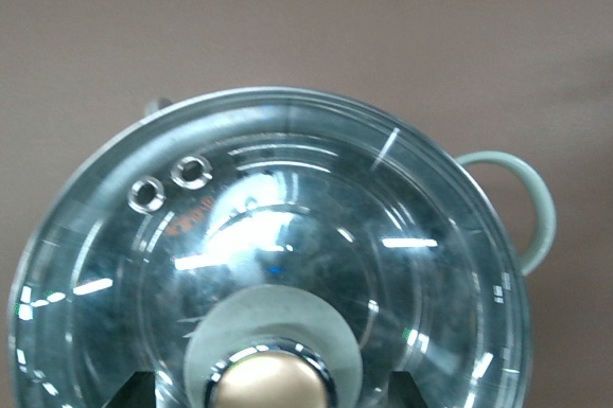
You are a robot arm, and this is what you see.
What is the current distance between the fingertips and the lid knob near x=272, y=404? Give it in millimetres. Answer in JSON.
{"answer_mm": 27}
